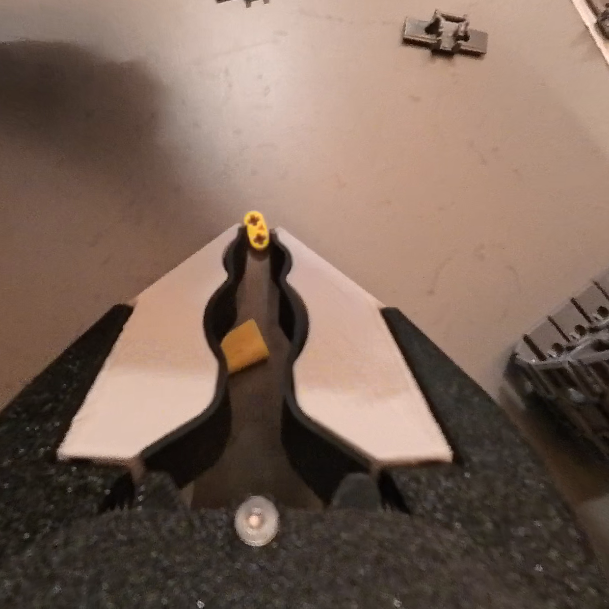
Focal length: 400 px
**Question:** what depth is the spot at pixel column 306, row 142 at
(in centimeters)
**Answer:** 16.2

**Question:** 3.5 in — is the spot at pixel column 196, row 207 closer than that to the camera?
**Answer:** no

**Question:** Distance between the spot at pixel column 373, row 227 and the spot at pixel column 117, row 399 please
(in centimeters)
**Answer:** 11.9

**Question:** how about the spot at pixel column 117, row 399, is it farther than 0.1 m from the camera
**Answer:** no

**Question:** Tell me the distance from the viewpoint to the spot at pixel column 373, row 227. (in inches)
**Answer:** 6.3

